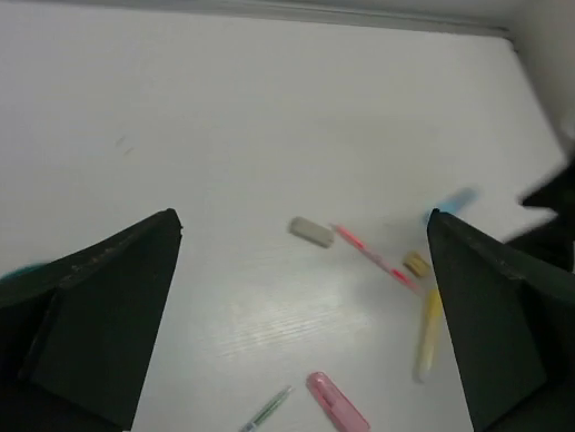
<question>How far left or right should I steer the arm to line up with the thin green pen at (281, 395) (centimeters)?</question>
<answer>Roughly 3.6cm to the left.</answer>
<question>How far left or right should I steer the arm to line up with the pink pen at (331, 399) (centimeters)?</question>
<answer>Roughly 1.7cm to the right.</answer>
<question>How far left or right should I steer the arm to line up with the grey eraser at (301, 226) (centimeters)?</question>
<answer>Roughly 1.7cm to the left.</answer>
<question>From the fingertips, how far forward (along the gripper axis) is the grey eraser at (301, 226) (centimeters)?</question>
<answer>About 21.2cm along the axis.</answer>
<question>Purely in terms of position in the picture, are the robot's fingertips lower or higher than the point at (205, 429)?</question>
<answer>In the picture, the robot's fingertips appear higher than the point at (205, 429).</answer>
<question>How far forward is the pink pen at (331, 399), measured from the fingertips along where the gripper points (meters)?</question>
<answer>Something like 0.027m.</answer>
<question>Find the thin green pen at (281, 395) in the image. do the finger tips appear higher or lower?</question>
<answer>The finger tips are higher in the image.</answer>
